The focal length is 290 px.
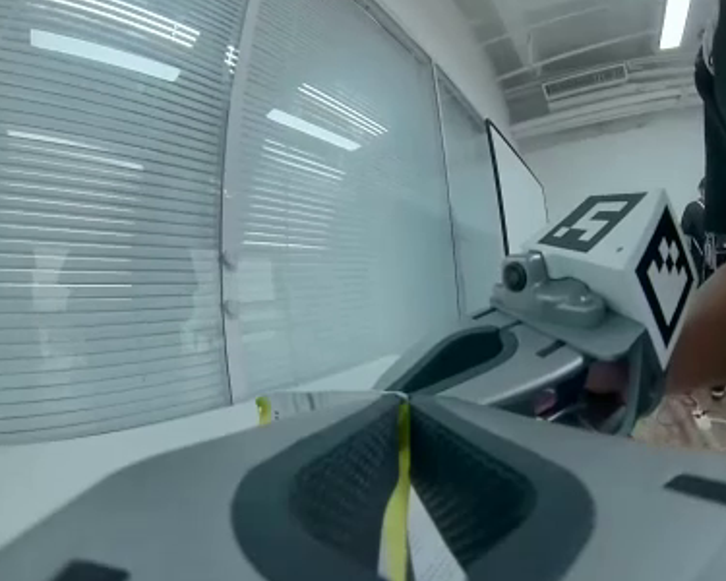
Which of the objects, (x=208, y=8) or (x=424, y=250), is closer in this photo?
(x=208, y=8)

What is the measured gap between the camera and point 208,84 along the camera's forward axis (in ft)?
1.65

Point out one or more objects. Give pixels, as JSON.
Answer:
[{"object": "yellow-edged leaf", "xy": [401, 556]}]

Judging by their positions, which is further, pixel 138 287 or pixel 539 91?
pixel 539 91

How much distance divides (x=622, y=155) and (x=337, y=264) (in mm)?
4102

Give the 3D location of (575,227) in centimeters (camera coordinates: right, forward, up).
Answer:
(12.6, 14.4, 3.5)

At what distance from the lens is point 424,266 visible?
44.26 inches

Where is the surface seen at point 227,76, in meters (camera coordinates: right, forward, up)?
(-0.319, 0.530, 0.467)

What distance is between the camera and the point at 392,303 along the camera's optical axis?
0.96 meters

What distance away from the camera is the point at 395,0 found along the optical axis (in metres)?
1.10

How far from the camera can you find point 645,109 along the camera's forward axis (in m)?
2.09

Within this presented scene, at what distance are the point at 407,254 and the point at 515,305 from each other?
88.7 centimetres

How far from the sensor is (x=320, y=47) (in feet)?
2.35

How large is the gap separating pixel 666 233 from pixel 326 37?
1041 mm

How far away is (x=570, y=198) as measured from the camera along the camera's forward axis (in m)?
3.06

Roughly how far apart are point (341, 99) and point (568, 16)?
300.0cm

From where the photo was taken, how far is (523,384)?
11.0 cm

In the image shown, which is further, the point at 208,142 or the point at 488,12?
the point at 488,12
